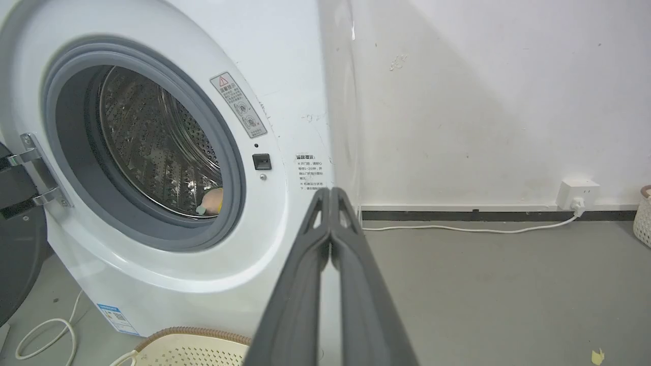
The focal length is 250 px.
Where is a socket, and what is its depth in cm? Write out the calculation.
Position in the image: (577, 188)
Opposite edges: (558, 194), (598, 194)
Size in pixels = 598 - 558 = 40 px
Real size: about 12.3 cm
Distance from the camera = focal length * real size / size in pixels = 250 * 12.3 / 40 = 76.9 cm
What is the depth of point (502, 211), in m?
0.82
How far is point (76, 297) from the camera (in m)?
0.76
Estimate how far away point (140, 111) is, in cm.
54.3
